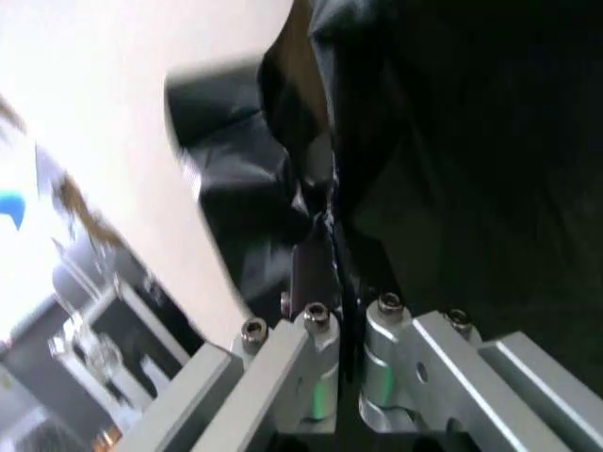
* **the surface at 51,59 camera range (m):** 0.446
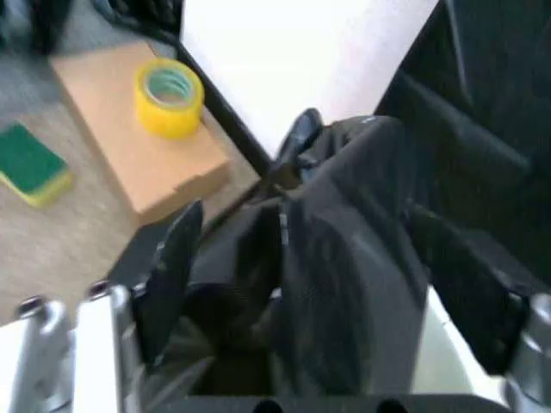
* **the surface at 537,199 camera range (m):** 0.280
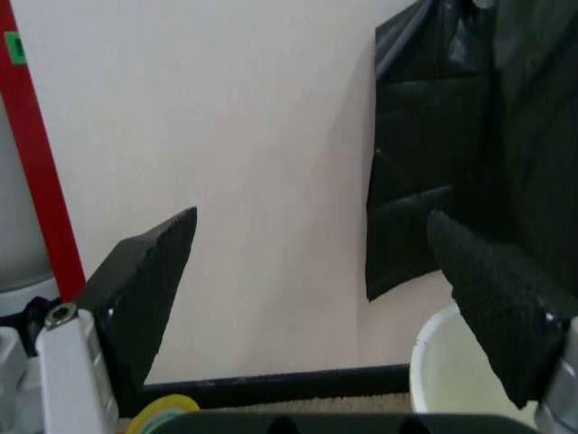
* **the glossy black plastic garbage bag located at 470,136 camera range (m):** 0.396
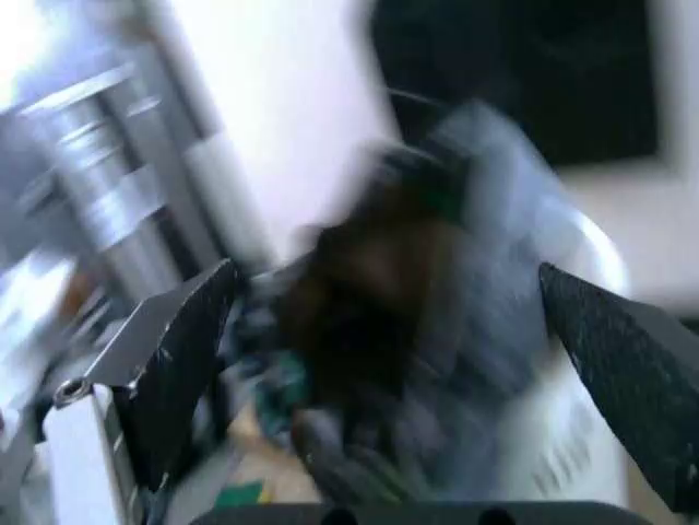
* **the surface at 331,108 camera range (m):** 0.591
